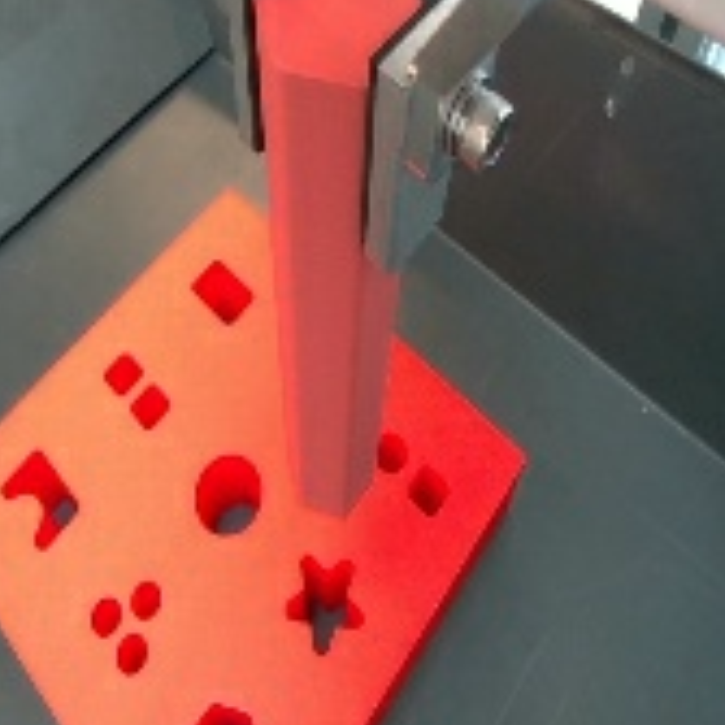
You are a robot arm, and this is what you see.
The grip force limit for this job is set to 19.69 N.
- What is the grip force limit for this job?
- 19.69 N
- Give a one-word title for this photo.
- Insertion
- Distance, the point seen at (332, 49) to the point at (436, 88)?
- approx. 2.2 centimeters
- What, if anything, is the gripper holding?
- It is holding a long red peg with flat sides.
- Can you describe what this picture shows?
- A long red peg is held upright between metal jaws over a flat red board with variously shaped holes, on a dark grey surface.
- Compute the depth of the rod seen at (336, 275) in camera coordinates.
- approx. 15.1 centimeters
